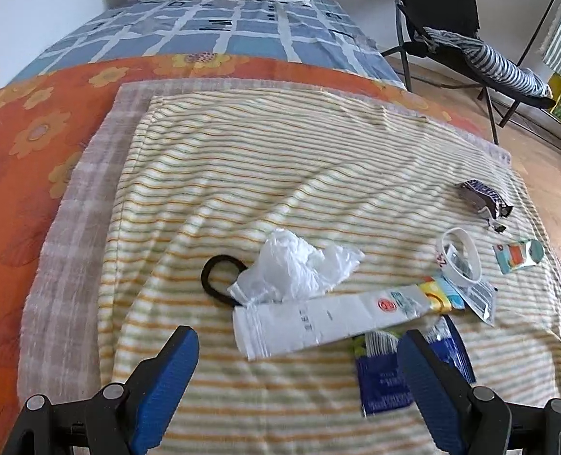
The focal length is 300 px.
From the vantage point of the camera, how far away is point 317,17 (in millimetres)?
852

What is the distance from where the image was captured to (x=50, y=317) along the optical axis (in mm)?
174

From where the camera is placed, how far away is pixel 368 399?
6.93 inches

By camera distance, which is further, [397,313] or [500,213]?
[500,213]

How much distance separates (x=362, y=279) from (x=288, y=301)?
0.073m

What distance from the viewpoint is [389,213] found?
0.282m

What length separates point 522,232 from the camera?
0.320 metres

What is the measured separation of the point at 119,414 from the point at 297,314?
0.144m

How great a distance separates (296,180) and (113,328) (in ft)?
0.671

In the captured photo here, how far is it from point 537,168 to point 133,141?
5.984ft

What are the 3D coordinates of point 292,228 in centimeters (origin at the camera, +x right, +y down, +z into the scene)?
(1.0, 0.1, 25.0)

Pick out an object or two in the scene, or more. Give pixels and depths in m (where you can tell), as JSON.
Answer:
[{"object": "yellow striped towel", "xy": [246, 180], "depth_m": 0.271}, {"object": "black hair tie", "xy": [212, 281]}, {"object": "blue checked sheet", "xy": [222, 30], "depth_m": 0.627}, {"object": "blue wrapper", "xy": [381, 378], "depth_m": 0.179}, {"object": "crumpled white tissue", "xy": [299, 267], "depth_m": 0.196}, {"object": "long flattened white carton", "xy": [328, 320], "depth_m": 0.192}]

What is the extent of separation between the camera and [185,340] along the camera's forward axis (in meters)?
0.099

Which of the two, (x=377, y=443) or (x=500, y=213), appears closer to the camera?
(x=377, y=443)

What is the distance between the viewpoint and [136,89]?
0.337m

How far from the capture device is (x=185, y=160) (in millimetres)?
274

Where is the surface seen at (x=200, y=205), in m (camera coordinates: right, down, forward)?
(-0.067, -0.020, 0.247)
